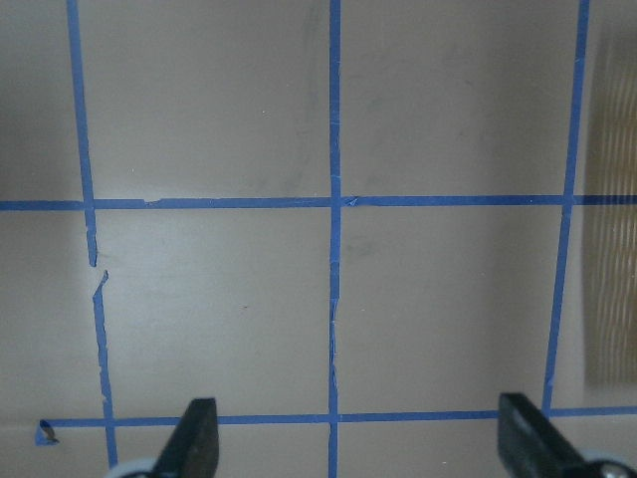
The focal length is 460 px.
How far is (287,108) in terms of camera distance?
1.462 ft

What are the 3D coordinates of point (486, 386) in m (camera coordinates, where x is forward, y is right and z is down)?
(0.510, 0.182, 0.163)

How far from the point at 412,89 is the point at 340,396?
12.99 inches

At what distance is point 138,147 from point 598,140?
0.454m

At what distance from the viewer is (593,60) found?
0.446m

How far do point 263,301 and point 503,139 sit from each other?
0.292m

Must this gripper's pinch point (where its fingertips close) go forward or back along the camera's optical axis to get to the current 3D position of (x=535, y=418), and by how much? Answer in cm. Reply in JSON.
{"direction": "back", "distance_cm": 3.5}

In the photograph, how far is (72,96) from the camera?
43.8 centimetres

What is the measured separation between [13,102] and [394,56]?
14.35 inches

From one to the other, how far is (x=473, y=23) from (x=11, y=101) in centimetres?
44.3

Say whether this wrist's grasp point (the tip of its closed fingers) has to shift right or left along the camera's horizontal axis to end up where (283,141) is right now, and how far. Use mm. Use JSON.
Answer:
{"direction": "left", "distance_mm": 48}

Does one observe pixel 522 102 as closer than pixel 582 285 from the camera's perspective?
Yes

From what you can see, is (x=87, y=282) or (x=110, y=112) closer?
(x=110, y=112)

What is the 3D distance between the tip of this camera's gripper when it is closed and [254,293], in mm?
331

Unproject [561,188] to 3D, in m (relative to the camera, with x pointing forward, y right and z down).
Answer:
(0.469, 0.245, -0.051)

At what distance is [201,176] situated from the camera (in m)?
0.456

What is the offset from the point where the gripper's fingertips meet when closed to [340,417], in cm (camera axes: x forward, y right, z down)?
(35.2, 1.1, 14.0)

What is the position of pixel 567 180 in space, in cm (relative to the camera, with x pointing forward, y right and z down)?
(46.8, 25.0, -5.9)

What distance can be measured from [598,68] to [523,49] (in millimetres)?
78

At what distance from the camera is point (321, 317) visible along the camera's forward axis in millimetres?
489

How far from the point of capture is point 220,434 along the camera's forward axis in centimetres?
51.2

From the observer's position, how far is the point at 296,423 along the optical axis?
512mm

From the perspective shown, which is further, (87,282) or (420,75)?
(87,282)

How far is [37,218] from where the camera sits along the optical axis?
46.0 centimetres

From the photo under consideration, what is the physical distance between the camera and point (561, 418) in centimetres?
52.1

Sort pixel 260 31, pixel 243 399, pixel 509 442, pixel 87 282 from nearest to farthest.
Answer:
pixel 509 442 → pixel 260 31 → pixel 87 282 → pixel 243 399

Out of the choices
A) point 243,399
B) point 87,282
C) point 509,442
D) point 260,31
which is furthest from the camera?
point 243,399
